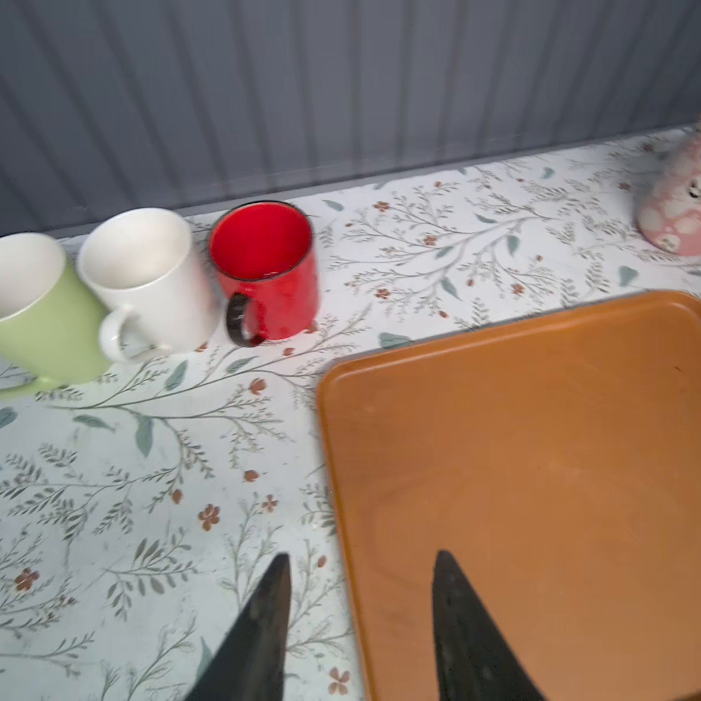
Question: From fingertips to the handle at pixel (240, 302), what's the distance in centimetres? Format: JSON
Answer: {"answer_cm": 23.9}

Question: The orange tray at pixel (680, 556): how far in front of the fingers, along the direction the hand points in centimetres? Format: JSON
Answer: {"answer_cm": 12.1}

Question: Would a move to the left bring the gripper in line with the orange tray? Format: JSON
Answer: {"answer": false}

